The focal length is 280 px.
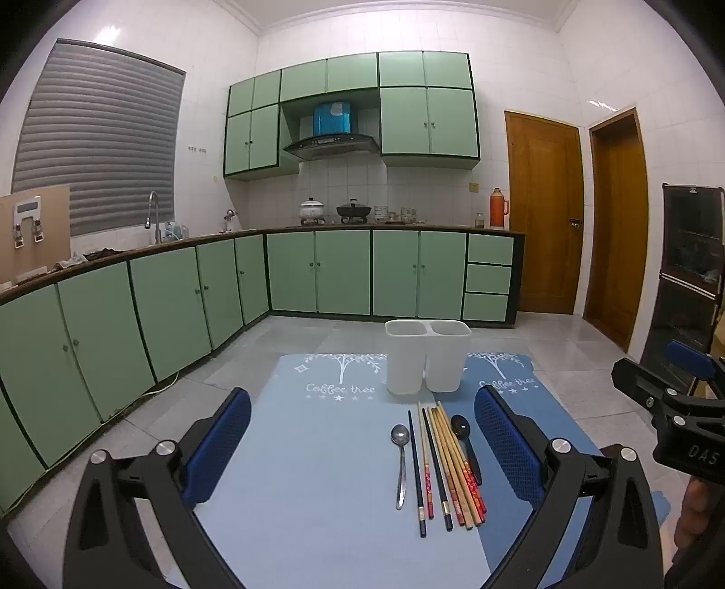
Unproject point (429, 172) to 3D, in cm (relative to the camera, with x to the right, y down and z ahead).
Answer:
(61.6, -125.0, 229.1)

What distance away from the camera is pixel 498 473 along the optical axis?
0.295 metres

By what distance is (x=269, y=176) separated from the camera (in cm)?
256.9

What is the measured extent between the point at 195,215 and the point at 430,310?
2.139 metres

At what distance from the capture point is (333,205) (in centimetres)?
256.3

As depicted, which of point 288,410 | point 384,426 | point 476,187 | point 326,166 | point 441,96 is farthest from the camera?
point 326,166

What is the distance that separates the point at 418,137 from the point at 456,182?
0.640 m

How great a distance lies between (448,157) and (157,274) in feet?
7.020

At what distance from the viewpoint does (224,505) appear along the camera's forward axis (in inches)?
9.66

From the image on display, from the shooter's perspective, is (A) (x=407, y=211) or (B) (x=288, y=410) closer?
(B) (x=288, y=410)

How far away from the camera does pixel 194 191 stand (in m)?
1.927

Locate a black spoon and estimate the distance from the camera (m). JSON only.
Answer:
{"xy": [466, 441], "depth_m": 0.357}

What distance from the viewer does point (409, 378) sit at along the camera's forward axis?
48.3 cm

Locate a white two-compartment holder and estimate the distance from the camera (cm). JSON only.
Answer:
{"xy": [427, 355], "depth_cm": 47.4}

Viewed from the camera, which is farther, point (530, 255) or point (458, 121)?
point (530, 255)

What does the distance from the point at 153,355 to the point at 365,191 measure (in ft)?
7.208

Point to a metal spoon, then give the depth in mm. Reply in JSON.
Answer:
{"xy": [400, 458], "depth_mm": 339}

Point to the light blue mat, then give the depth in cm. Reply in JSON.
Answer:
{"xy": [289, 475], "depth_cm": 30.9}

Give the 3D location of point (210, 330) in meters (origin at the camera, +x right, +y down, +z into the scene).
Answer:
(-0.982, 0.144, 1.612)

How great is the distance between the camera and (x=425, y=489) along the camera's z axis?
28.8 centimetres

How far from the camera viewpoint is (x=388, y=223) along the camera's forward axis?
81.69 inches
